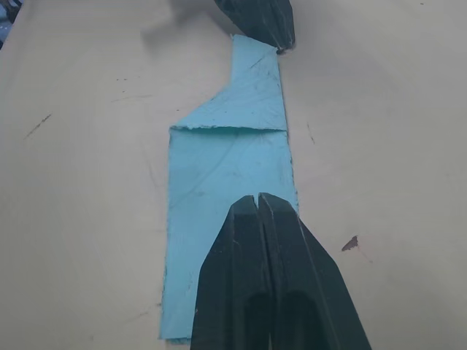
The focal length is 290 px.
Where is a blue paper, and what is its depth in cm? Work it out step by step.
Pixel: (229, 152)
Endpoints: (169, 185), (295, 191)
Span in pixels = √((295 - 169)² + (191 - 185)²) = 126 px
Real span ≈ 5.0 cm
Depth = focal length × real span / span in pixels = 290 × 5.0 / 126 = 11.5 cm
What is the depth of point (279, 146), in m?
0.122
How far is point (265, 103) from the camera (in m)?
0.134
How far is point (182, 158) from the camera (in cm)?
12.0
